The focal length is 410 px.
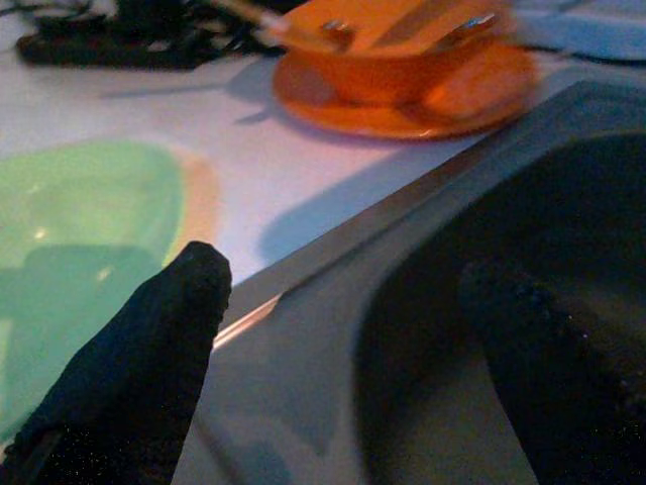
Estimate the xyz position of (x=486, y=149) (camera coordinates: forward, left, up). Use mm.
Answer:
(267, -109, 57)

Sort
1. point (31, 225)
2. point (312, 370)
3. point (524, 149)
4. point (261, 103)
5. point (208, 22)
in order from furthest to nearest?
point (208, 22) > point (261, 103) > point (524, 149) > point (31, 225) > point (312, 370)

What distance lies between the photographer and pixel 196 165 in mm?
273

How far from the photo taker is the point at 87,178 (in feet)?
0.802

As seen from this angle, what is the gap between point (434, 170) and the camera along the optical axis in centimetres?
24.8

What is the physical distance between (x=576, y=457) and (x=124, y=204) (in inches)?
8.93

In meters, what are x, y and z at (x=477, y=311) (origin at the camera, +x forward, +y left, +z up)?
(0.091, -0.035, -0.018)

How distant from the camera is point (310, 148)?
280mm

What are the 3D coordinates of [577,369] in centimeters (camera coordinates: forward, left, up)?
(6.3, -4.0, -2.2)

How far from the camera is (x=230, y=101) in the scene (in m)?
0.358

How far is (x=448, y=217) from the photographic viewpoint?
21.6cm

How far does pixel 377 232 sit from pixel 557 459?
143 mm

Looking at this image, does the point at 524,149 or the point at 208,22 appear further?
the point at 208,22

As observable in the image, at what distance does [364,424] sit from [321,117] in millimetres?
226

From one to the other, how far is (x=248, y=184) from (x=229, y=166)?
0.096ft

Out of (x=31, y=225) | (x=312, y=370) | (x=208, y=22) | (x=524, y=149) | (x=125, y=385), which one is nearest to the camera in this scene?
(x=125, y=385)

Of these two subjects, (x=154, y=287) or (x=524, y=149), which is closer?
(x=154, y=287)

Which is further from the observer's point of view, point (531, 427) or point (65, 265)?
point (65, 265)

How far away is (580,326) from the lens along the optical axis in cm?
6.7

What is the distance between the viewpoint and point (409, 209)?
219 mm

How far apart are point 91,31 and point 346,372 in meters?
0.521

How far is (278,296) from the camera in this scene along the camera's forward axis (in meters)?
0.173

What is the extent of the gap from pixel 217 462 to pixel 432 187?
178mm
